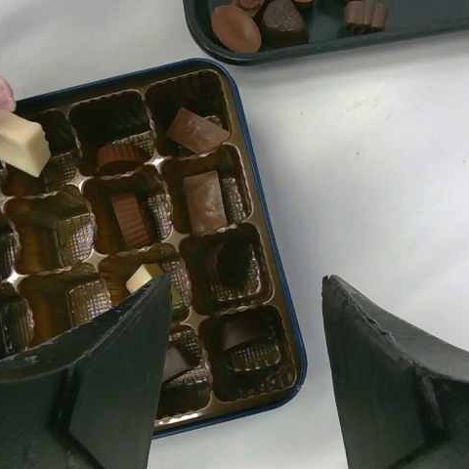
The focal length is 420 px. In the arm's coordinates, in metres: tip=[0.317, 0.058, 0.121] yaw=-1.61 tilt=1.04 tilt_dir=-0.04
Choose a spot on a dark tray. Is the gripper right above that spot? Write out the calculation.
Dark tray: at (420, 19)
Going straight down, the gripper lands at: (246, 290)
Offset right in the image ≈ 0.117 m
Offset up in the image ≈ 0.182 m
Image right, in the arm's axes = (cos(yaw), sin(yaw)) = (cos(-1.61), sin(-1.61)) = (-0.039, -0.999)
Image up, in the arm's axes = (-sin(yaw), cos(yaw)) = (0.999, -0.039)
Move = offset right × image right + offset up × image up = 0.117 × (-0.039, -0.999) + 0.182 × (0.999, -0.039) = (0.177, -0.124) m
Goal = tip + move = (0.317, 0.058) + (0.177, -0.124) = (0.494, -0.066) m
Distance to move = √(0.177² + (-0.124)²) = 0.216 m
Lined up (within 0.02 m)? 0.216 ≥ 0.02, so no
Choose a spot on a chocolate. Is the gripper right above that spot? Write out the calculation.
Chocolate: at (201, 136)
Going straight down, the gripper lands at: (246, 290)
Offset right in the image ≈ -0.027 m
Offset up in the image ≈ 0.089 m
Image right, in the arm's axes = (cos(yaw), sin(yaw)) = (cos(-1.61), sin(-1.61)) = (-0.039, -0.999)
Image up, in the arm's axes = (-sin(yaw), cos(yaw)) = (0.999, -0.039)
Move = offset right × image right + offset up × image up = -0.027 × (-0.039, -0.999) + 0.089 × (0.999, -0.039) = (0.090, 0.024) m
Goal = tip + move = (0.317, 0.058) + (0.090, 0.024) = (0.407, 0.082) m
Distance to move = √(0.090² + 0.024²) = 0.093 m
Lined up (within 0.02 m)? 0.093 ≥ 0.02, so no
